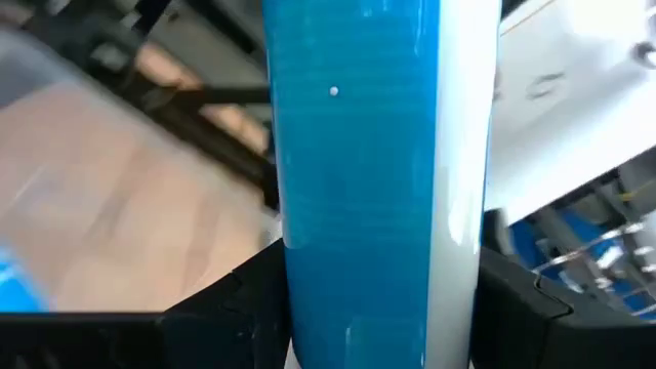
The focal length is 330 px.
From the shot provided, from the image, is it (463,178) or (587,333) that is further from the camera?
(463,178)

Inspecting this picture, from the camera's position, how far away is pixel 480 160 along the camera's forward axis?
0.219ft

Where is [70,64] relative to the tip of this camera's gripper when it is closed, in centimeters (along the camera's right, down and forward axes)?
(-19.4, -10.6, 12.2)

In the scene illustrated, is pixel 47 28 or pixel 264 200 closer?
pixel 47 28

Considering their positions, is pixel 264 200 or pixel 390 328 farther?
pixel 264 200

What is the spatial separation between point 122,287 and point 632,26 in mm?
2977

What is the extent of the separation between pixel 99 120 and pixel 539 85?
111.89 inches

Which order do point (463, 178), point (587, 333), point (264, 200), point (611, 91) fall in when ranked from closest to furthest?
point (587, 333), point (463, 178), point (264, 200), point (611, 91)

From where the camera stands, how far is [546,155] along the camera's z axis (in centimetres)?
254.6

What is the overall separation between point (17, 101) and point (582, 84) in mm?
3039

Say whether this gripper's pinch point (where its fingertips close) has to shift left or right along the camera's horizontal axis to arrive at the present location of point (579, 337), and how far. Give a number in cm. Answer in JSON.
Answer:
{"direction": "right", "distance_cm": 2.4}

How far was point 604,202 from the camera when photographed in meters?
2.404

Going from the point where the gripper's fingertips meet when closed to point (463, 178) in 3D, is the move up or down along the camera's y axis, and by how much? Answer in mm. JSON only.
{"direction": "up", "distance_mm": 21}

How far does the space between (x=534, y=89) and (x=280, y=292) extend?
295.3 cm

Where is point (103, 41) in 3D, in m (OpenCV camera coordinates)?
(-0.164, -0.105, 0.237)

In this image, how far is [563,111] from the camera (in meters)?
2.472

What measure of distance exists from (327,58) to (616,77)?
3.066 meters

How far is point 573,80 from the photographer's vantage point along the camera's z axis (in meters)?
2.381

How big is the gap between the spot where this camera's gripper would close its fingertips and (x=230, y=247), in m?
0.361

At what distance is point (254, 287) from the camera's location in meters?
0.066

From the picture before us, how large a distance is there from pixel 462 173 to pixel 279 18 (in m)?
0.047

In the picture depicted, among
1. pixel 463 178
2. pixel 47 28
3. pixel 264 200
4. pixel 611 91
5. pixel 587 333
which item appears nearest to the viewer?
pixel 587 333

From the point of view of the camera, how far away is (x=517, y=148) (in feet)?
8.630

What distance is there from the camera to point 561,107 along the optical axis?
247.4 centimetres

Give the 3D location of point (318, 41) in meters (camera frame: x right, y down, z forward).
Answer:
(-0.002, -0.027, 0.062)

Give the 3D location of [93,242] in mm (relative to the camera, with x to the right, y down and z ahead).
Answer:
(-218, 50, 301)

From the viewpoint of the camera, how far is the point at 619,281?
7.749 feet
